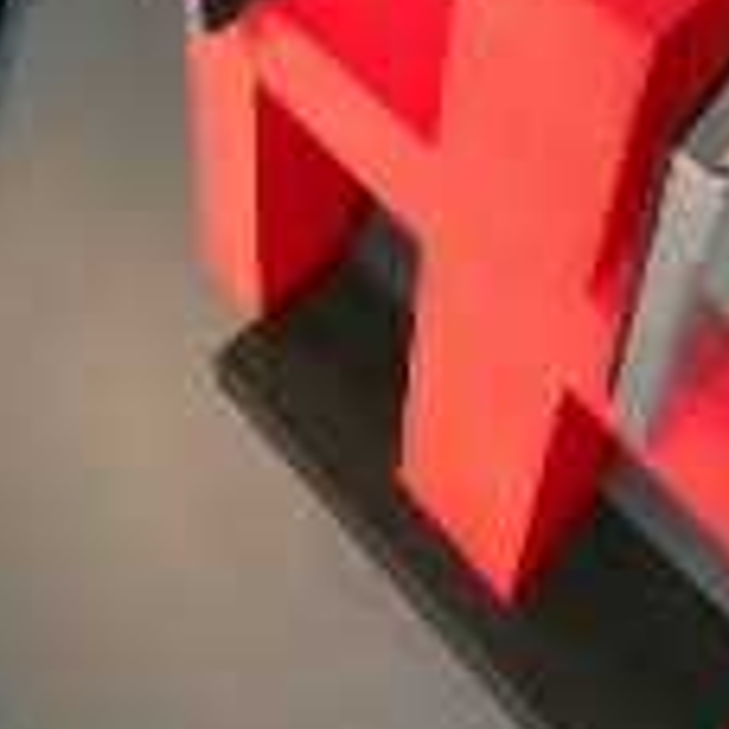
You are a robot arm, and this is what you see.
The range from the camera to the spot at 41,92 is 311 millimeters.
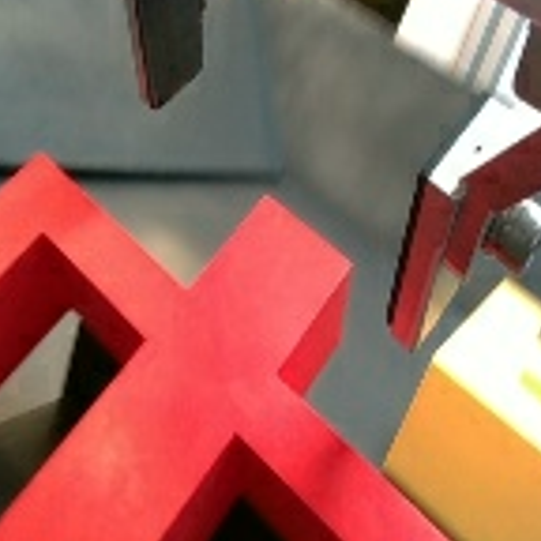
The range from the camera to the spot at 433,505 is 273 millimeters.
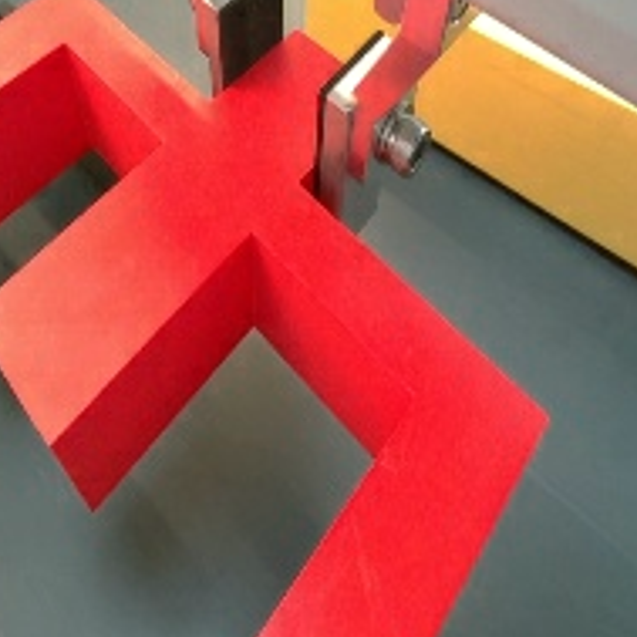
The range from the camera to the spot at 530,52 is 224 millimeters.
